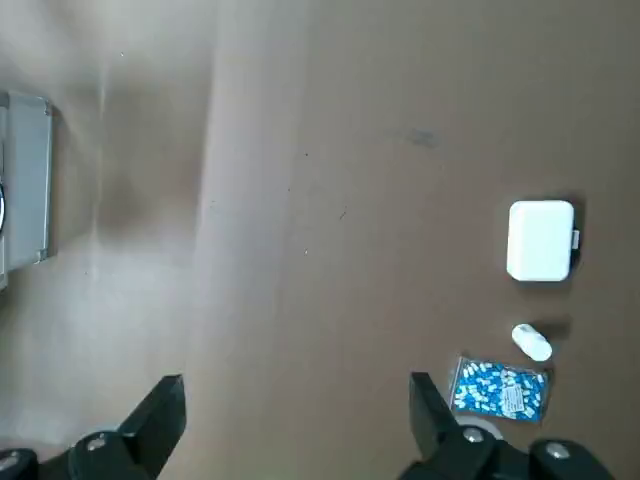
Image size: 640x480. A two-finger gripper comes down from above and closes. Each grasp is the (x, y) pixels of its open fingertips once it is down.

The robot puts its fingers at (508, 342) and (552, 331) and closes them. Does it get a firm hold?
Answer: Yes

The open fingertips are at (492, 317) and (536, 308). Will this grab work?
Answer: No

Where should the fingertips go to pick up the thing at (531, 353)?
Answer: [[515, 354], [545, 328]]

